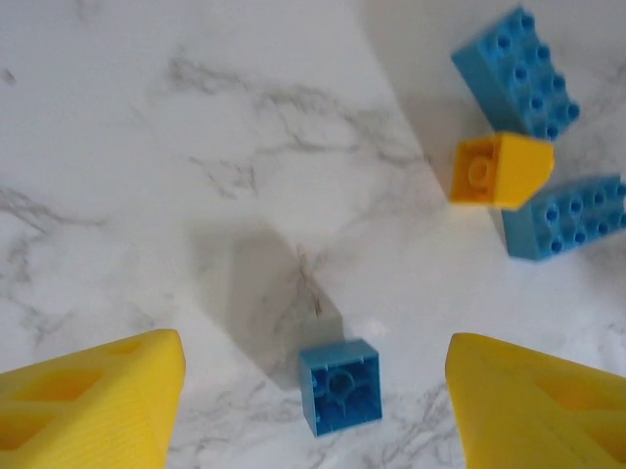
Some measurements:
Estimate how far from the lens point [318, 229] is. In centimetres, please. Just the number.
17.6
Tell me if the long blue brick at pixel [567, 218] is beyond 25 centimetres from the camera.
No.
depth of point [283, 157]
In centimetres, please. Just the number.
16.8
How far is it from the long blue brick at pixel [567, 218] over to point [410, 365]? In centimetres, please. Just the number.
11.0
